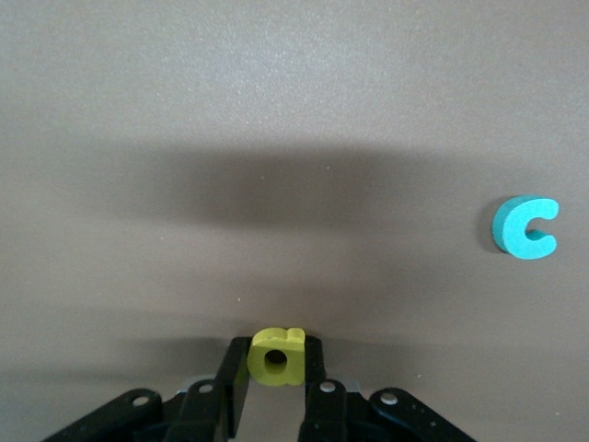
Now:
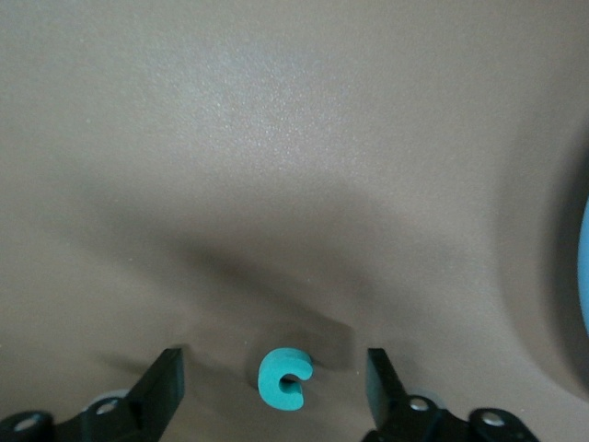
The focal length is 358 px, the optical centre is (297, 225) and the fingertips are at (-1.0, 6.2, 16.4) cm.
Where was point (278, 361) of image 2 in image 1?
[517, 209]
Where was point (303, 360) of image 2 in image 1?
[543, 199]
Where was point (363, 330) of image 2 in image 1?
out of view
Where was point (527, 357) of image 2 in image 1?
out of view
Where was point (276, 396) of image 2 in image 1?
[525, 246]
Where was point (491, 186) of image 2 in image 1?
out of view
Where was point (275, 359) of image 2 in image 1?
[513, 208]
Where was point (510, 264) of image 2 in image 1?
out of view
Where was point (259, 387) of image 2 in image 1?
[505, 242]
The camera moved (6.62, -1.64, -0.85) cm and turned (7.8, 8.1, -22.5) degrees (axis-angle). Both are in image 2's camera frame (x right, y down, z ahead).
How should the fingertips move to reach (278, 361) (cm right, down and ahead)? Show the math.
Same point in image 1: (517, 209)
Lens distortion: small
With the camera's turn undone = (517, 209) rotated by (-7.8, -8.1, 22.5) degrees = (438, 328)
Parallax in x = 438 - 278 = 160 px
Pixels from centre = 438 - 297 = 141 px
Depth = (focal length * move right - pixels from centre * move ahead) / parallax = (358 * 6.62 - 141 * (-0.85)) / 160 = (2369.96 - (-119.85)) / 160 = 2489.81 / 160 = 15.6 cm
Right of the camera = (x - centre x) * depth / focal length = (278 - 297) * 15.6 / 358 = -0.8 cm
Down from the camera = (y - centre y) * depth / focal length = (361 - 225) * 15.6 / 358 = 5.9 cm
Offset = (right, down, depth) - fingertips = (-0.8, 5.9, 15.6) - (-1.0, 6.2, 16.4) = (0.2, -0.3, -0.8) cm
Between the fingers? yes
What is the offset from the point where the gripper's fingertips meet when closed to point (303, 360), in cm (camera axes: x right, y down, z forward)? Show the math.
Same point in image 1: (543, 199)
Lens distortion: small
With the camera's turn undone = (543, 199) rotated by (-7.8, -8.1, 22.5) degrees = (462, 327)
Parallax in x = 462 - 303 = 159 px
Pixels from centre = 462 - 297 = 165 px
Depth = (focal length * move right - pixels from centre * move ahead) / parallax = (358 * 6.62 - 165 * (-0.85)) / 159 = (2369.96 - (-140.25)) / 159 = 2510.21 / 159 = 15.8 cm
Right of the camera = (x - centre x) * depth / focal length = (303 - 297) * 15.8 / 358 = 0.3 cm
Down from the camera = (y - centre y) * depth / focal length = (360 - 225) * 15.8 / 358 = 6.0 cm
Offset = (right, down, depth) - fingertips = (0.3, 6.0, 15.8) - (-1.0, 6.2, 16.4) = (1.3, -0.2, -0.6) cm
Between the fingers? yes
